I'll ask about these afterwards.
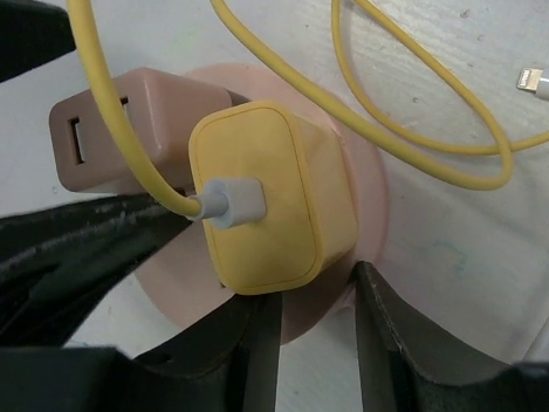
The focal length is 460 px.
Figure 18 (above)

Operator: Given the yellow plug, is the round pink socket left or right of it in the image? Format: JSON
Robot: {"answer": "left"}
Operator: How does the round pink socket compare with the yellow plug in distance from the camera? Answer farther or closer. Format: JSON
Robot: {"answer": "farther"}
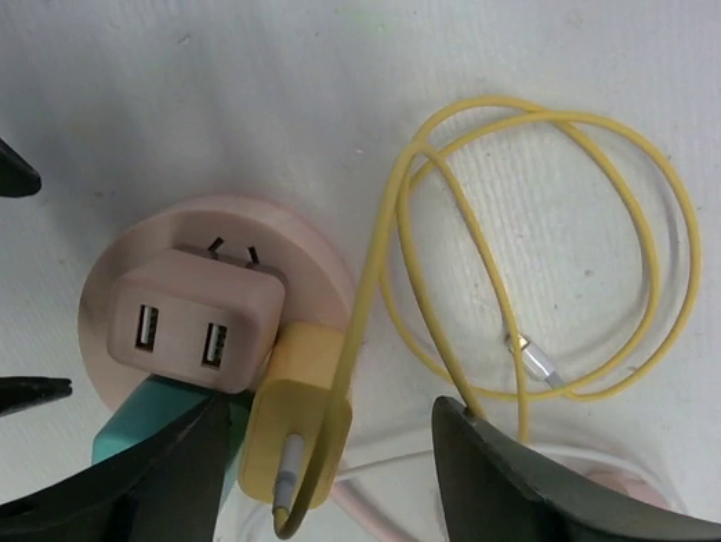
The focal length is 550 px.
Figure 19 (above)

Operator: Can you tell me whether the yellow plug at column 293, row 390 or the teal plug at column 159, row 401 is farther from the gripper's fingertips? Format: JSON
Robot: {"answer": "teal plug"}
